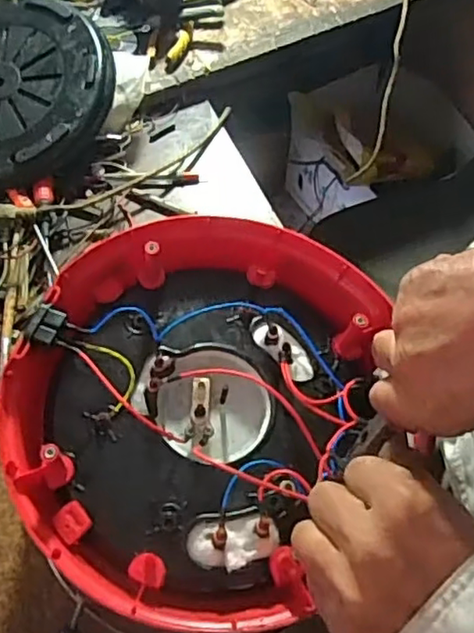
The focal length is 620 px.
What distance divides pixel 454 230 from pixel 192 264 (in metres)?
0.655

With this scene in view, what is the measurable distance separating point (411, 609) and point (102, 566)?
18.8 cm

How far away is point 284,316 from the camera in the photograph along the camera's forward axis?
17.31 inches

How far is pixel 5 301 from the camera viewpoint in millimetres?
620

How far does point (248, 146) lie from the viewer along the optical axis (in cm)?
150.2

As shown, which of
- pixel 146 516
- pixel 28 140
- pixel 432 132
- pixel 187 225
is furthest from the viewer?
pixel 432 132

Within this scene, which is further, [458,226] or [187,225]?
[458,226]

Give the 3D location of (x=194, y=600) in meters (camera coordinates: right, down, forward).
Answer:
(-0.026, 0.171, 0.392)

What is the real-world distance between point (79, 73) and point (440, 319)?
1.743 feet

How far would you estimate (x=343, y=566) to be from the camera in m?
0.305

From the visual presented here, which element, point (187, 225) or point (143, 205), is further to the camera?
point (143, 205)

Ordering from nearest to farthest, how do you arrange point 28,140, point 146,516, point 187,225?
point 146,516
point 187,225
point 28,140

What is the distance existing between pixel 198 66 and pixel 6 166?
273 mm

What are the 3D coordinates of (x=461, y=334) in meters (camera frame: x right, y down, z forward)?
(0.105, 0.008, 0.301)

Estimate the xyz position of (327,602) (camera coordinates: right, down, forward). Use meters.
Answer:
(0.043, 0.135, 0.312)

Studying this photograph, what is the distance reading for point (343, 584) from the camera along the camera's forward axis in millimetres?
301

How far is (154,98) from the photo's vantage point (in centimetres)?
75.5

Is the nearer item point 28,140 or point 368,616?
point 368,616

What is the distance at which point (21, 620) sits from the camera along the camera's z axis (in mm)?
502

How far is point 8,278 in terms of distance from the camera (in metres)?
0.624

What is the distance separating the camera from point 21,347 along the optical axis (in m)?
0.390

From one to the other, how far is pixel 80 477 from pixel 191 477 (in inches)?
2.71

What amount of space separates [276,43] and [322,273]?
0.449 metres
